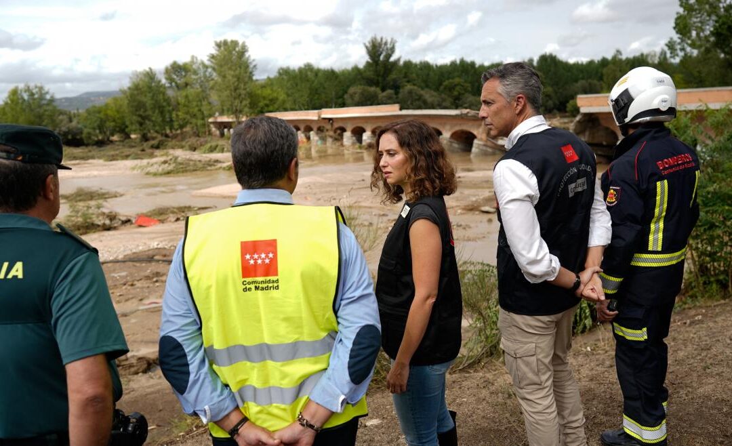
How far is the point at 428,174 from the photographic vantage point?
252 cm

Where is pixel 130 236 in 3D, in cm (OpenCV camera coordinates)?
(-615, 36, 1503)

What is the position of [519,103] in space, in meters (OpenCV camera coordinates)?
(0.69, -0.54, 2.59)

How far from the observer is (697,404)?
3453 mm

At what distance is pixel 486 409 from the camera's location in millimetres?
3721

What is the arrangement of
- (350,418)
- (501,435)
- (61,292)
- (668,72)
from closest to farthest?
(61,292)
(350,418)
(501,435)
(668,72)

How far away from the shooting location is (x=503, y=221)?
8.00ft

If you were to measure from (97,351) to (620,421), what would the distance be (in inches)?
117

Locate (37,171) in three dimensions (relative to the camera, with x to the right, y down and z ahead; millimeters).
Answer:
(-1005, -159, 1764)

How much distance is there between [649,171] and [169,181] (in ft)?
97.4

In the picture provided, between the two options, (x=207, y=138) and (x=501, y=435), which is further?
(x=207, y=138)

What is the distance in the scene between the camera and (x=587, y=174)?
2.59 m

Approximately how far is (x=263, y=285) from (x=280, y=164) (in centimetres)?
40

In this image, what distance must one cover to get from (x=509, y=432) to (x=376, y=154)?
1.87m

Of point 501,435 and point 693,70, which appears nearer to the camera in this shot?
point 501,435

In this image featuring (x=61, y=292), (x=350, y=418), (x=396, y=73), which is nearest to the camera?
(x=61, y=292)

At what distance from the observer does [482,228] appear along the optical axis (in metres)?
14.5

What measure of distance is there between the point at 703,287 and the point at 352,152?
125 ft

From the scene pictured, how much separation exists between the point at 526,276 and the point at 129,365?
5.35m

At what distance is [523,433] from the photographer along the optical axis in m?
3.35

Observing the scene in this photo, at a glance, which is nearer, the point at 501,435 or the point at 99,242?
the point at 501,435

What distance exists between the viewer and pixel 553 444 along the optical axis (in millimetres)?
2562

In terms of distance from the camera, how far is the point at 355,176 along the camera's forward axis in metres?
26.7
